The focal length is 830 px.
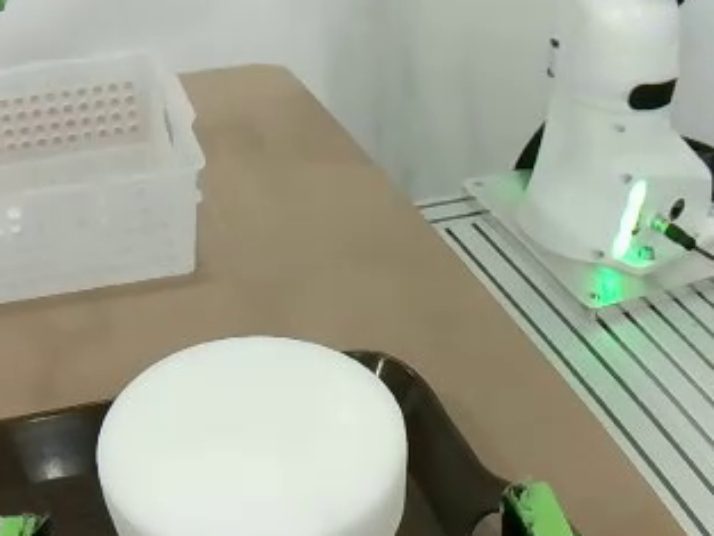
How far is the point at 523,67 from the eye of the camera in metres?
1.524

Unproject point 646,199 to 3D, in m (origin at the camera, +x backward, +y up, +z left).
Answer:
(-0.708, 0.061, -0.259)

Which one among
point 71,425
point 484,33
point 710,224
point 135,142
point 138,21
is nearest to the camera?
point 71,425

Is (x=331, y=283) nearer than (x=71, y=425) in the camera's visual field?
No

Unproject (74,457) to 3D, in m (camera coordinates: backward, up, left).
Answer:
(-0.335, -0.082, 0.120)

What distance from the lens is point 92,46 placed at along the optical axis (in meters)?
1.228

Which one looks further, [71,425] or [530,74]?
[530,74]

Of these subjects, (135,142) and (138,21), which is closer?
(135,142)

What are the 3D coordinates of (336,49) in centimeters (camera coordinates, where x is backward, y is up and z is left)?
(-139.2, 37.6, 3.0)

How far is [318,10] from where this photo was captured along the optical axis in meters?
1.339

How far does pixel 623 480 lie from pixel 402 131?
1.228 metres

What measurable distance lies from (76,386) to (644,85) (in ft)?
1.681

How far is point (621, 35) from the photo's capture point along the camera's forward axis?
0.634m

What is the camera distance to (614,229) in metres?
0.713

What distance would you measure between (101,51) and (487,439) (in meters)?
1.063

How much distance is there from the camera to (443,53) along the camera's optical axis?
1.455m

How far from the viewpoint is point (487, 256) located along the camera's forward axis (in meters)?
0.750

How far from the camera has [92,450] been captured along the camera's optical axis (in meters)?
0.337

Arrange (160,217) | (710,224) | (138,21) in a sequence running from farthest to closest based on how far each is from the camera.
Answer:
(138,21) → (710,224) → (160,217)

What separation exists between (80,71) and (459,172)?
1.118m

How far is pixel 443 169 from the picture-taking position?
1611 mm

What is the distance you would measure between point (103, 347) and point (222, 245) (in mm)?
113
